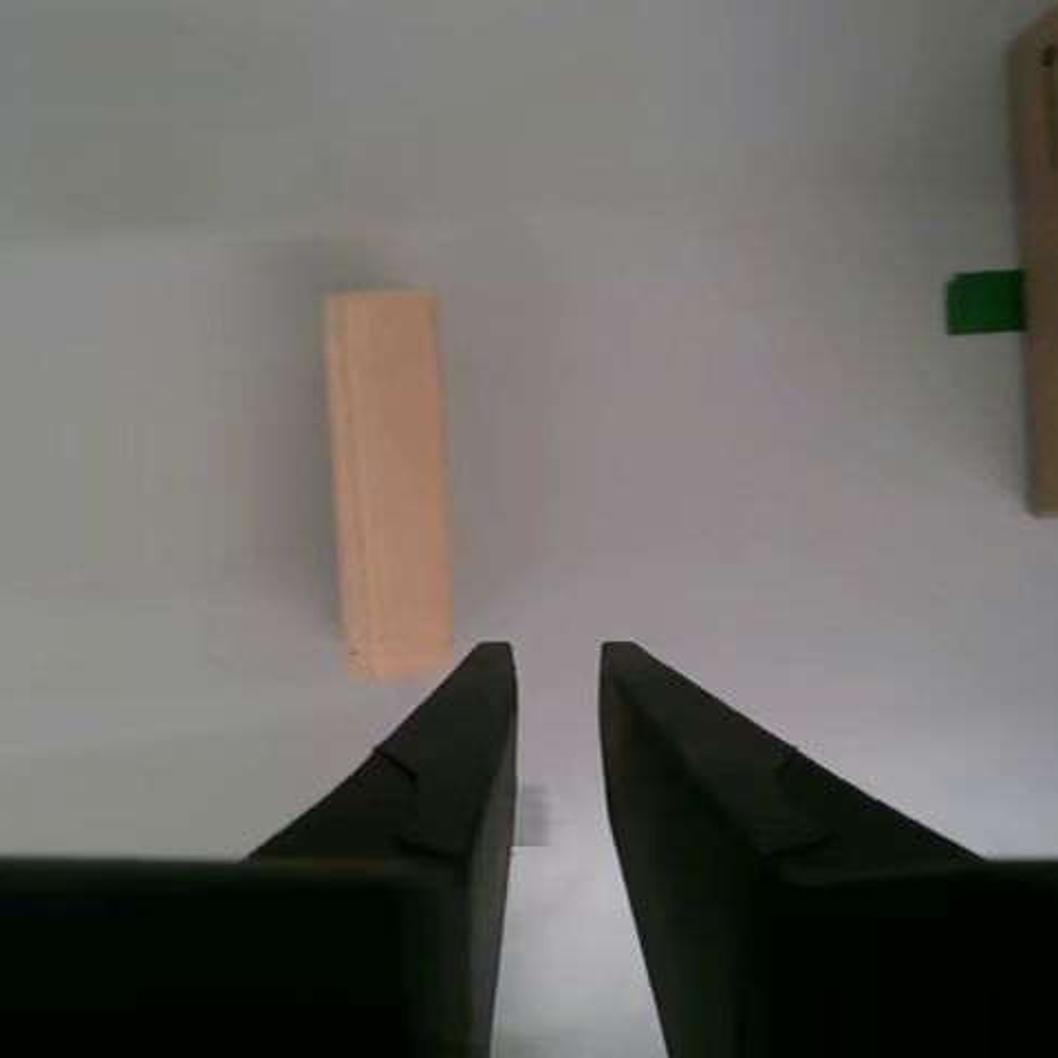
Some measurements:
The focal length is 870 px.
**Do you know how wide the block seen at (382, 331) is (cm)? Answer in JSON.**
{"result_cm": 3.4}

